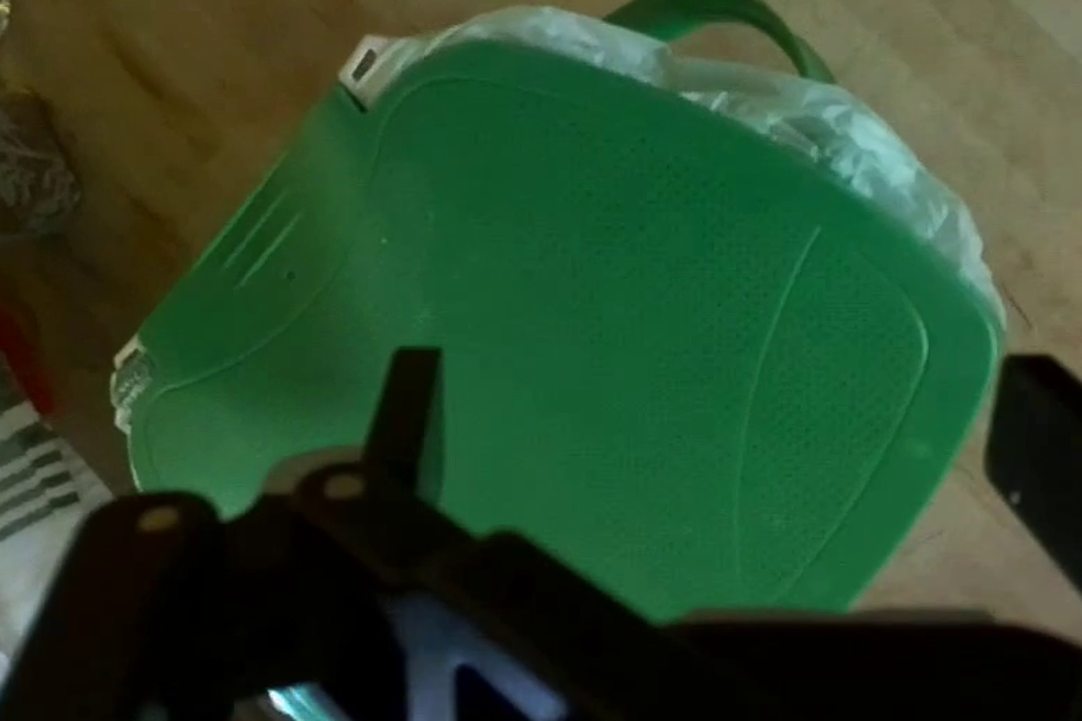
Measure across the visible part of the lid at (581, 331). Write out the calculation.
Actual size ≈ 21.8 cm
Endpoints: (217, 242), (969, 426)
Size in pixels = √((969 − 217)² + (426 − 242)²) = 774 px
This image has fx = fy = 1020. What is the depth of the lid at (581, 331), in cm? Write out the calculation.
Depth = focal length × actual size ÷ size in pixels = 1020 × 21.8 ÷ 774 = 28.7 cm
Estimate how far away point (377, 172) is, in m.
0.285
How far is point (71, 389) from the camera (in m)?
0.662
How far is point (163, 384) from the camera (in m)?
0.326
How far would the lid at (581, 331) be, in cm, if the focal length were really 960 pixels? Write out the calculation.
Depth = focal length × actual size ÷ size in pixels = 960 × 21.8 ÷ 774 = 27.0 cm
